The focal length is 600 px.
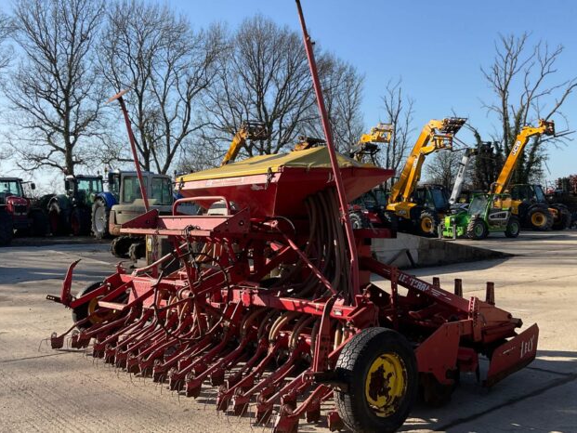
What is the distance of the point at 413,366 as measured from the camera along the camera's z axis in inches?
149

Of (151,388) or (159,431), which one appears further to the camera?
(151,388)

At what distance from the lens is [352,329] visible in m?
3.87

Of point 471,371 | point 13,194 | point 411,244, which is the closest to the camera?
point 471,371

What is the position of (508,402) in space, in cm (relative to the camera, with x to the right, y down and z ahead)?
(164, 139, 447)

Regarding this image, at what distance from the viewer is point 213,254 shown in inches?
220

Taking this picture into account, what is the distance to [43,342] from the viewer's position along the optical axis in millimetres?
6263

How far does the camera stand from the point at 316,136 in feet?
119

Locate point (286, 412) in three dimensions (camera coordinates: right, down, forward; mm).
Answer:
(-11, 1134, 3461)

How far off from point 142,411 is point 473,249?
12.8 m

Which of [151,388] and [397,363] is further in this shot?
[151,388]

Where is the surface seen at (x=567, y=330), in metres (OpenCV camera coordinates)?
(3.22, 1.32, 6.96)

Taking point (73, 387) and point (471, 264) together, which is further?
point (471, 264)

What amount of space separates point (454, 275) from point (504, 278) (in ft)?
3.46

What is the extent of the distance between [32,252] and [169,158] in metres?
18.7

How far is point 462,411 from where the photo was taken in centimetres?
429

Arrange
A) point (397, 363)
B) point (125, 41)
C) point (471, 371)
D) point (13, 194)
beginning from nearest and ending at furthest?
point (397, 363) < point (471, 371) < point (13, 194) < point (125, 41)

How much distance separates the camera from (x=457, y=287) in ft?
17.9

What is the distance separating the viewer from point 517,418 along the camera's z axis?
412cm

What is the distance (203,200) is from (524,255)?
42.9 ft

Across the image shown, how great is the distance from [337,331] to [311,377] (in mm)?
617

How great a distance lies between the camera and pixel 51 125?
3301 centimetres

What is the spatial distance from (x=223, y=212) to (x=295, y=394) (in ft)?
7.17
